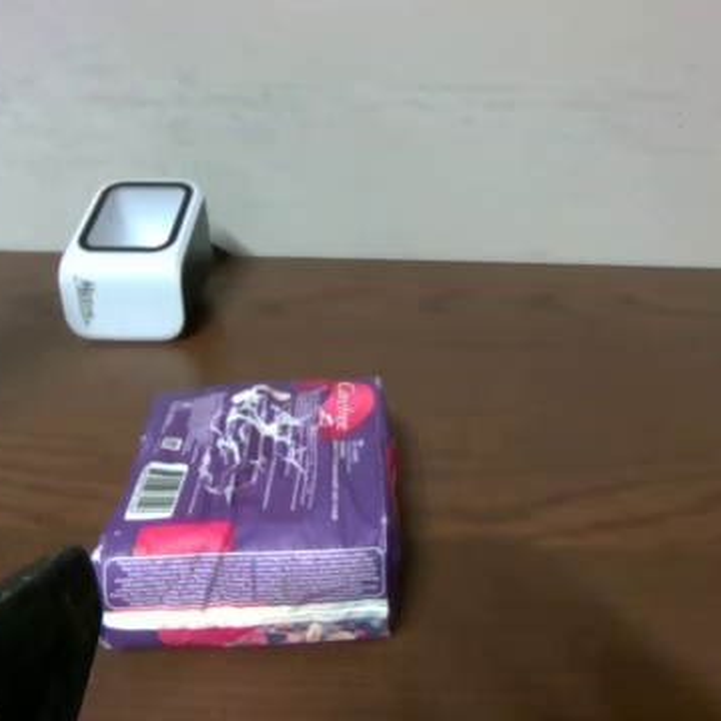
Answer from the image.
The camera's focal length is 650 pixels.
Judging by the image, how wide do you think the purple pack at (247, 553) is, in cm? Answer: 11.1 centimetres
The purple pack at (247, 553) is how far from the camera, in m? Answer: 0.242 metres
